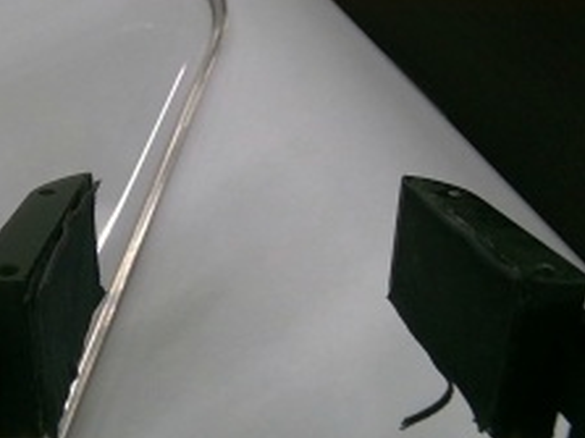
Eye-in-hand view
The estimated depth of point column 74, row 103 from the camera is 6.5 inches.
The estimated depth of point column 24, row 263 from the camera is 2.6 inches.
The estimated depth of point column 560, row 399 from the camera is 3.0 inches.
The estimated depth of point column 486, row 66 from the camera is 6.8 inches.
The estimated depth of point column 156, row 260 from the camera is 6.1 inches.
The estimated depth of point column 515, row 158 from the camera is 7.2 inches.
